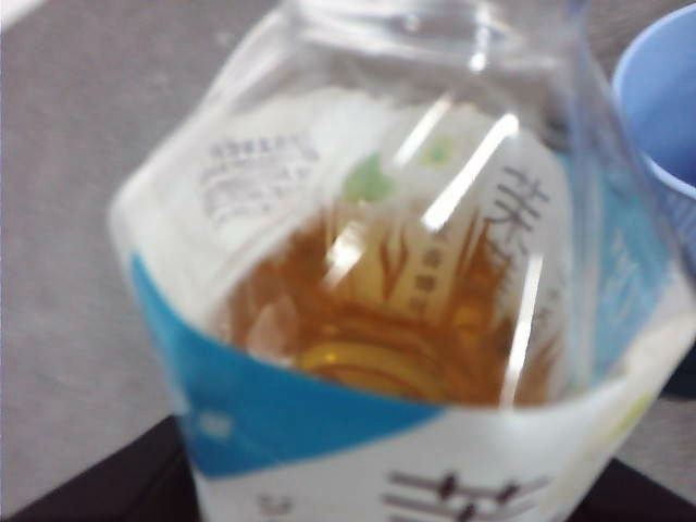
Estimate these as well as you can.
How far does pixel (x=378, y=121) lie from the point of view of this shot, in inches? 10
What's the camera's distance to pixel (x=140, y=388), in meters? 0.33
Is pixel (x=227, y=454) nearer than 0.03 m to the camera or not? No
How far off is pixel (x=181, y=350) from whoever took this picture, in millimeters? 67
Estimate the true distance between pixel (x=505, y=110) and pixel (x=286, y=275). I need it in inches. 5
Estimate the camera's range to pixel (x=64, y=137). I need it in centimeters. 44
